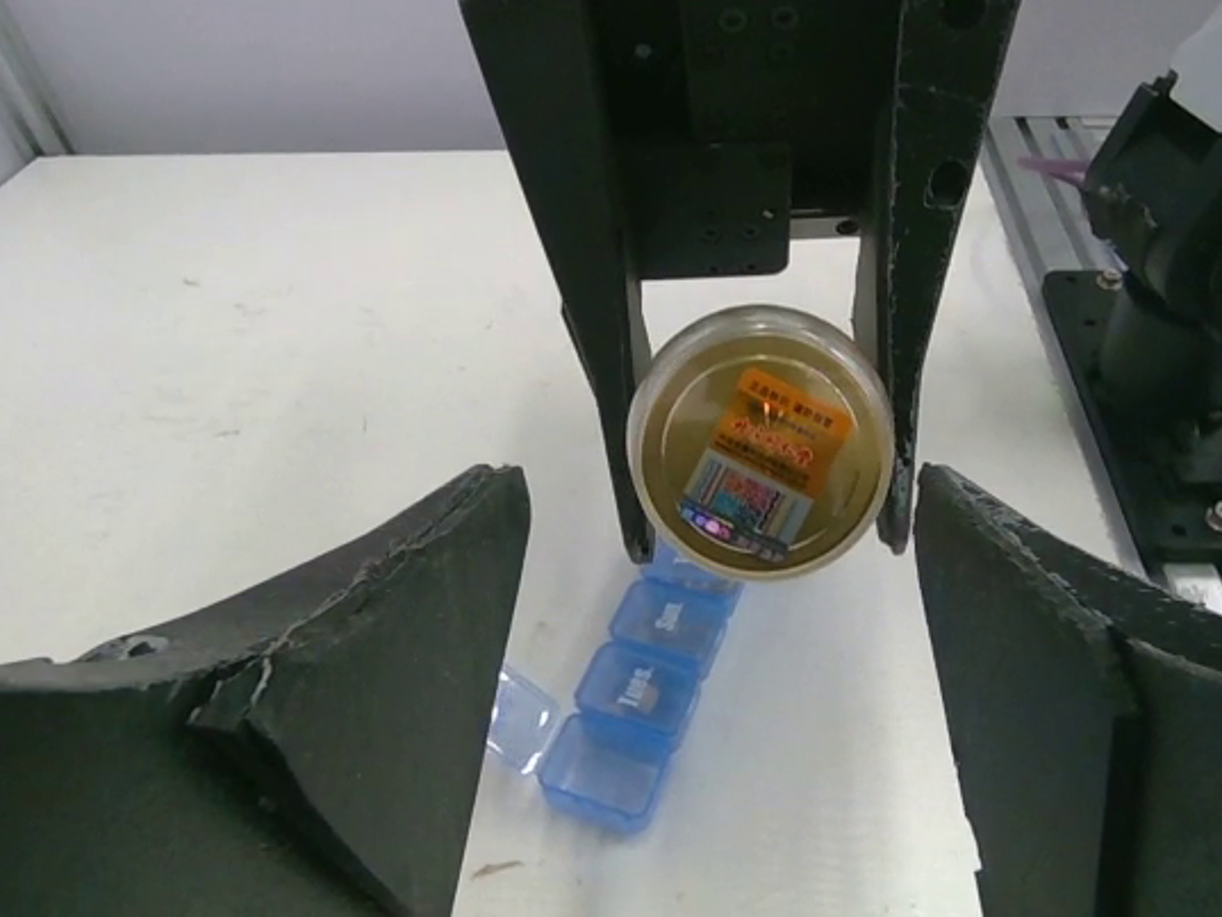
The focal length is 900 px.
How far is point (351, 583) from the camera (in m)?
0.092
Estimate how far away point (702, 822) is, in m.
0.294
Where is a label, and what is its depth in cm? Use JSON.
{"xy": [752, 490], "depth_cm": 13.6}
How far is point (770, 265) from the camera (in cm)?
23.1
